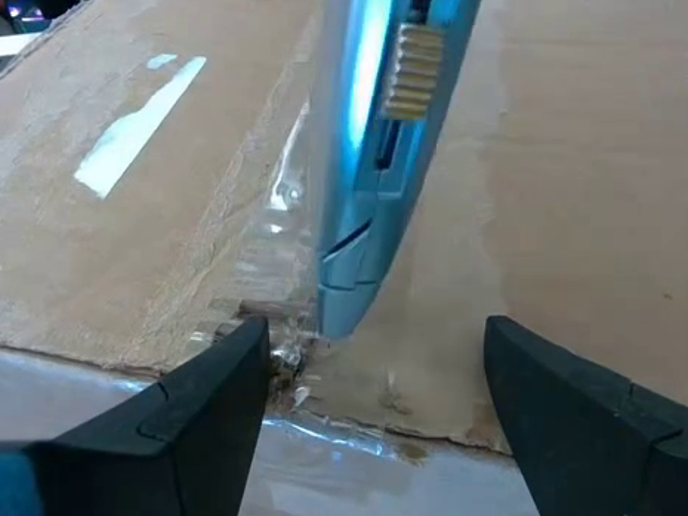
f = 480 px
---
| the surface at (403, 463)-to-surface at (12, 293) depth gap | 0.034m. |
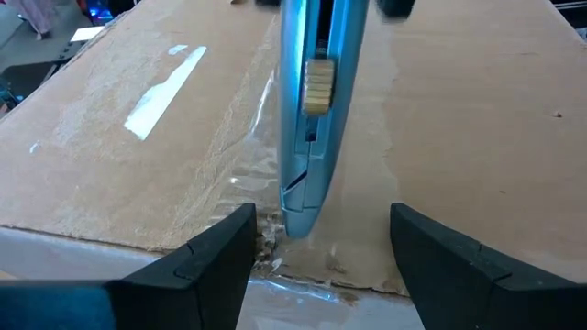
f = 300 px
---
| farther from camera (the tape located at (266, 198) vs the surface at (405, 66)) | The surface at (405, 66). |
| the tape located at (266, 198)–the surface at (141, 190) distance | 0.058m. |
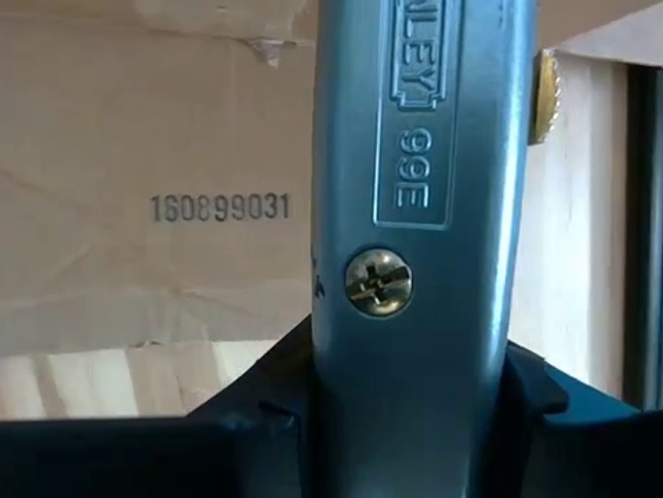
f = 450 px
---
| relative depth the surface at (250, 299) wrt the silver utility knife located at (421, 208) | 0.158m. |
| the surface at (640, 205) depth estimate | 0.263m. |
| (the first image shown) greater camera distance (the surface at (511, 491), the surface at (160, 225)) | The surface at (160, 225). |
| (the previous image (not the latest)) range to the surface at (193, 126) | 0.163m. |
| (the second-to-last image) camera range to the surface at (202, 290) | 0.059m. |
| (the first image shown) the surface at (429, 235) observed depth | 0.142m. |
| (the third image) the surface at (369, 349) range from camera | 0.067m. |
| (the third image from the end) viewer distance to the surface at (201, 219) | 0.155m. |
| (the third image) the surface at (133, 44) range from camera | 0.187m. |
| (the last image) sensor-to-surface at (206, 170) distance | 0.203m. |
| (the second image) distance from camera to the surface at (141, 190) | 0.133m. |
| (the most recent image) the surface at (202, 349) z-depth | 0.226m. |
